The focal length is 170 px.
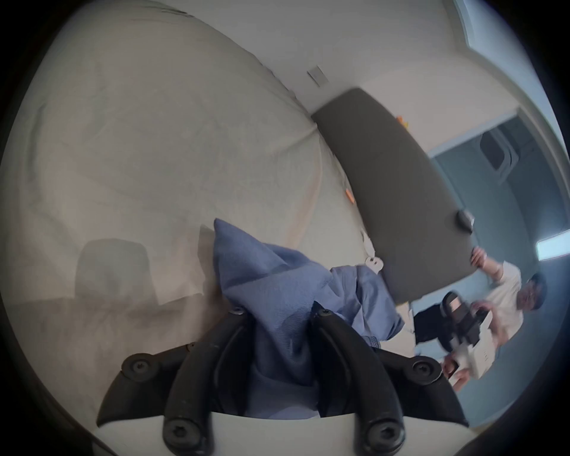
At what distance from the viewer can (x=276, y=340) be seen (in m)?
0.078

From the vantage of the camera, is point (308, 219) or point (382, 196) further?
point (382, 196)

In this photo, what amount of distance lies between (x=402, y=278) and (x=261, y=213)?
74.8 centimetres

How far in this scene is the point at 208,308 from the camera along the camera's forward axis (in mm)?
105

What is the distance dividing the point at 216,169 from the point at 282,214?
106 millimetres

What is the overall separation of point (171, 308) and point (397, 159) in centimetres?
101.7

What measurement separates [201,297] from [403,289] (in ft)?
2.679

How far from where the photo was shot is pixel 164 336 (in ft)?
0.237

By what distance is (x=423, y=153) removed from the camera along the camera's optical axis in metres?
0.634

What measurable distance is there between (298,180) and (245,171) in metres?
0.148

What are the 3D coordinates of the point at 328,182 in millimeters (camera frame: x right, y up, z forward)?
(143, 154, 537)

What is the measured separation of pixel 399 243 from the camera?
26.39 inches

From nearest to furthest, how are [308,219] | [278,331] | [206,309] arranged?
[278,331]
[206,309]
[308,219]

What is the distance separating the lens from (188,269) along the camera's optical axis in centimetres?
10.6

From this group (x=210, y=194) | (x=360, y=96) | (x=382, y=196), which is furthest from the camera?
(x=360, y=96)

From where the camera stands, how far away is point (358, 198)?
2.805ft

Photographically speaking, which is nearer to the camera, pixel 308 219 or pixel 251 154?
pixel 251 154

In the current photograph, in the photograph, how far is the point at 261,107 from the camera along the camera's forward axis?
0.361 meters

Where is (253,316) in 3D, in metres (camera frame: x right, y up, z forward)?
(-0.019, -0.051, 0.088)

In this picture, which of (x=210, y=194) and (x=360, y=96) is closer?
(x=210, y=194)

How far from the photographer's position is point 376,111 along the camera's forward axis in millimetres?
833

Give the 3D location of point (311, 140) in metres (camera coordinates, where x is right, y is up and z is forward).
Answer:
(0.110, 0.370, 0.640)

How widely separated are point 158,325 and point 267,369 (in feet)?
0.231
